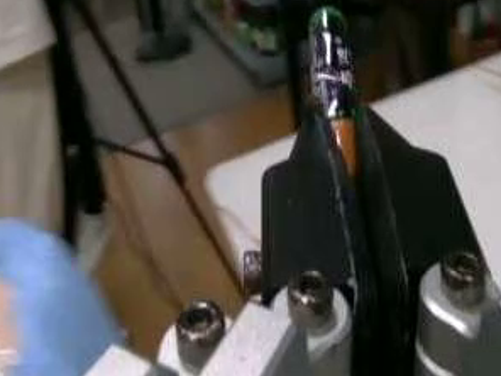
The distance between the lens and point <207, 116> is 2.94 m.
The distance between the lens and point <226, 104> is 3.00 m.
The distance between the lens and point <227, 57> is 3.58 m.
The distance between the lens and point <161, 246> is 2.09 m.
